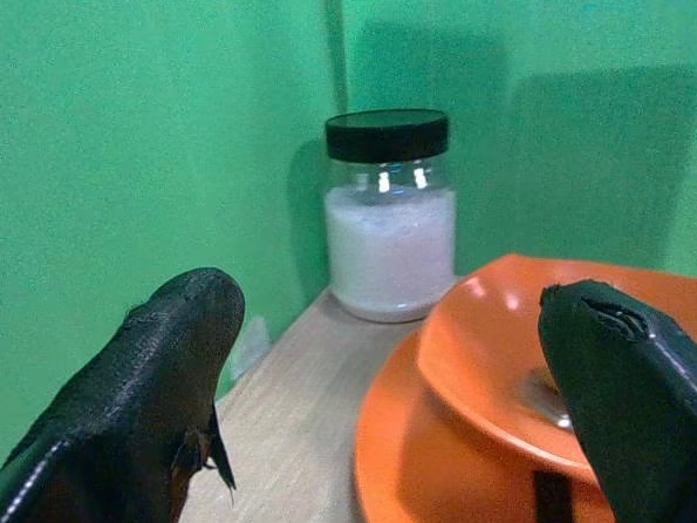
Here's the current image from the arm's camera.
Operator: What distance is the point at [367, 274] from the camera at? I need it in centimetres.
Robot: 37.5 centimetres
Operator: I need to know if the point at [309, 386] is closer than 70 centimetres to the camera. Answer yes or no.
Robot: yes
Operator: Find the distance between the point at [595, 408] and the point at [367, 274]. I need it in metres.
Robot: 0.297 metres
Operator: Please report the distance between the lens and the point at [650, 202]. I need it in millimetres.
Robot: 385 millimetres
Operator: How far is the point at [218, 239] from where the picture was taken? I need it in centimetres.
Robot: 31.0 centimetres
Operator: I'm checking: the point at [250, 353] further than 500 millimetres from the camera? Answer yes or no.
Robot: no
